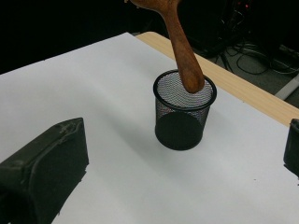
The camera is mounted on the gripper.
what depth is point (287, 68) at Approximately 157.6 centimetres.
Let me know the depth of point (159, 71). Approximately 47.7 centimetres.
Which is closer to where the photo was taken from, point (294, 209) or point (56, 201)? Point (56, 201).
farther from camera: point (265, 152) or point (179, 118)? Point (265, 152).
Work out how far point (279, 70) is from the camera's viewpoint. Approximately 156.1 centimetres.
